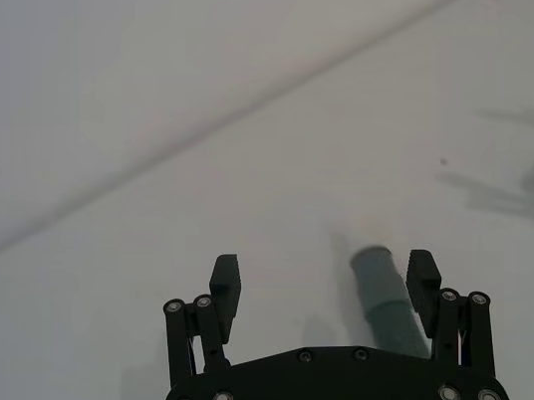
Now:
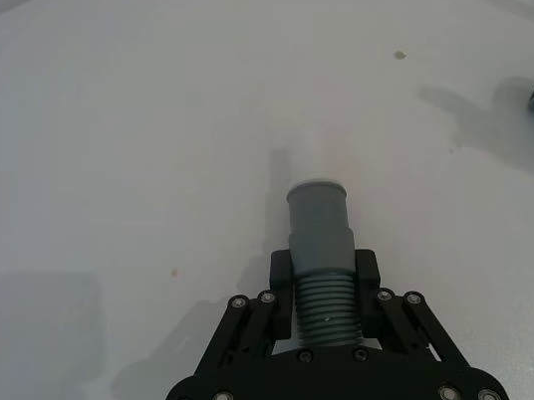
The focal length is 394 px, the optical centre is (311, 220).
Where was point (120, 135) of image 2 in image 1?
[244, 231]
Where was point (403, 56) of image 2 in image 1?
[446, 162]
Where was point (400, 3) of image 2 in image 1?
[439, 126]
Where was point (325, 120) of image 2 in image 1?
[393, 211]
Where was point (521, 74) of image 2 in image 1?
out of view
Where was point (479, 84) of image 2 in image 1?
[509, 176]
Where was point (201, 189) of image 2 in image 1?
[306, 264]
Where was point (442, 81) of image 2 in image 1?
[480, 176]
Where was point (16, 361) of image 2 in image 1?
hidden
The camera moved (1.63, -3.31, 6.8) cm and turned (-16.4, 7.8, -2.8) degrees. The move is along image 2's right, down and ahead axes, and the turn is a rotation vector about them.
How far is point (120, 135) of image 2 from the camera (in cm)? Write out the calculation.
Match in image 1: (244, 231)
Lens distortion: small
Without the rotation = (244, 231) rotated by (16.4, -7.8, 2.8) degrees = (186, 109)
Disparity in x = 186 - 120 = 66 px
Pixels from centre = 186 - 311 = -125 px
Depth = (focal length × move right - pixels from centre × move ahead) / disparity = (394 × 1.63 - (-125) × 6.8) / 66 = (642.22 - (-850)) / 66 = 1492.22 / 66 = 22.6 cm
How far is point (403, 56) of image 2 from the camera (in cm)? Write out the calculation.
Match in image 1: (446, 162)
Lens distortion: small
Without the rotation = (446, 162) rotated by (16.4, -7.8, 2.8) degrees = (402, 49)
Disparity in y = 49 - 56 = -7 px, too small to triangulate
Depth ≈ 23.8 cm
